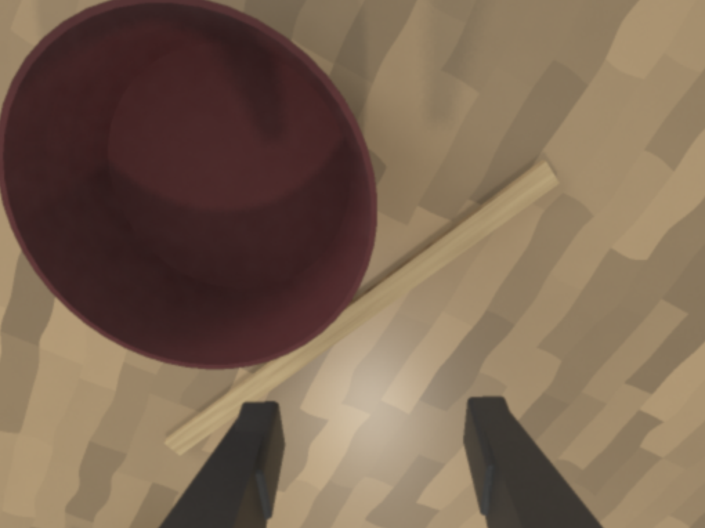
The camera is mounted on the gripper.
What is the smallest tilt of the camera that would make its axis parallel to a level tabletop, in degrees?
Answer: Roughly 69 degrees
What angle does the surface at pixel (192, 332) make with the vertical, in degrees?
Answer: Roughly 5 degrees
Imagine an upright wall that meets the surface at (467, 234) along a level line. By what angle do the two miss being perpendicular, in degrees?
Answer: Roughly 0 degrees
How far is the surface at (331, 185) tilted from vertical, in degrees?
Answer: Roughly 90 degrees
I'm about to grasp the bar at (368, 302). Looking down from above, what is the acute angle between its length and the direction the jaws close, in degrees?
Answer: Roughly 37 degrees
